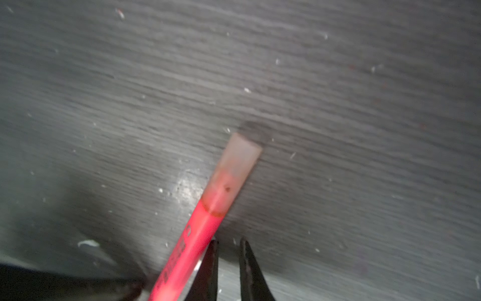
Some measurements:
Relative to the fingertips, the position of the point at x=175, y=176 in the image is higher.
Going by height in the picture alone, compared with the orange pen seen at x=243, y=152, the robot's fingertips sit lower.
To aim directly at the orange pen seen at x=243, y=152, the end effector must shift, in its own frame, up.
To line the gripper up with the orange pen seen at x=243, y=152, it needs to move 0.7 centimetres to the right.
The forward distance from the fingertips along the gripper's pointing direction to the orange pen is 1.1 centimetres.
